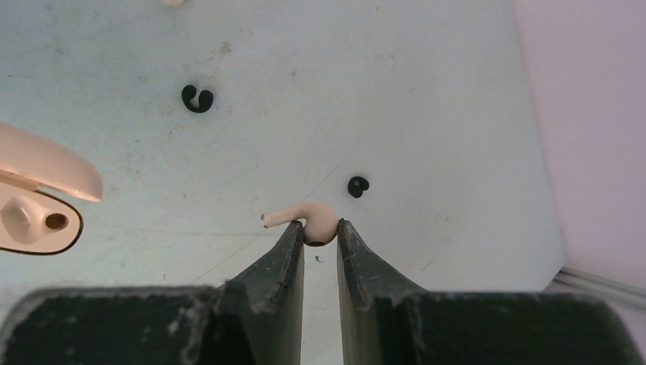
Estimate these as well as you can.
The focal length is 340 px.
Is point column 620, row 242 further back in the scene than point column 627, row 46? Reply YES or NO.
YES
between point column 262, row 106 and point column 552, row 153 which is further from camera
Point column 552, row 153
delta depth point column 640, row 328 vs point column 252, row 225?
~21.4 cm
